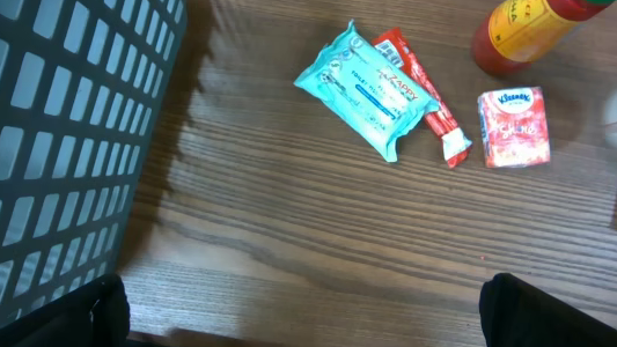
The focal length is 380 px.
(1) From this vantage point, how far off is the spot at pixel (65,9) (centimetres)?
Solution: 18.8 cm
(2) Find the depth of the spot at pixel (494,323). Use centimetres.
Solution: 9.6 cm
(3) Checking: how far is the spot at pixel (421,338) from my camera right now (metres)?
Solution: 0.381 m
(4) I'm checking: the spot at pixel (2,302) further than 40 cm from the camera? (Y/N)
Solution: N
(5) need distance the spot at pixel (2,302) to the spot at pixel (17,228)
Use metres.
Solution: 0.045 m
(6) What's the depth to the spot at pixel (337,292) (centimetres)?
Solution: 38.4 cm
